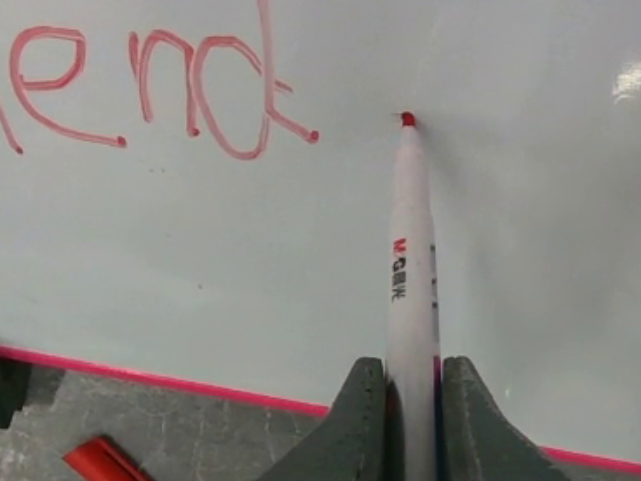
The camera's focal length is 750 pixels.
**Question:** Can you measure point (54, 279) to point (342, 426)?
[A] 4 inches [B] 7 inches
**Answer:** B

**Question:** Can you measure point (182, 182) to point (479, 42)?
[A] 2 inches [B] 4 inches [C] 1 inch
**Answer:** B

**Question:** Can you measure point (42, 265) to point (107, 406)?
[A] 7 inches [B] 3 inches
**Answer:** B

